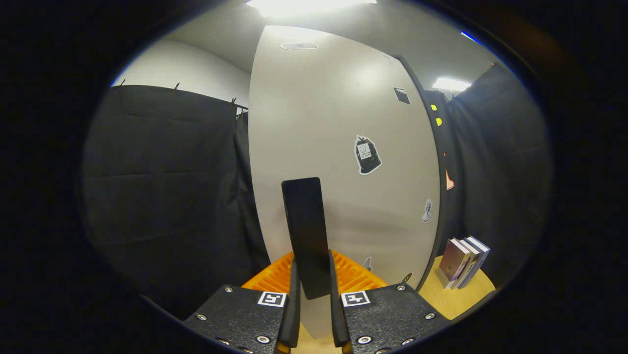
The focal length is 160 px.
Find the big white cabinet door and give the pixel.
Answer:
[338,148]

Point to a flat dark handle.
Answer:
[306,236]

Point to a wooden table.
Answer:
[441, 294]

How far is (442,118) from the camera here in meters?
1.242

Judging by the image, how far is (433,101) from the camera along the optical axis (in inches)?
53.61
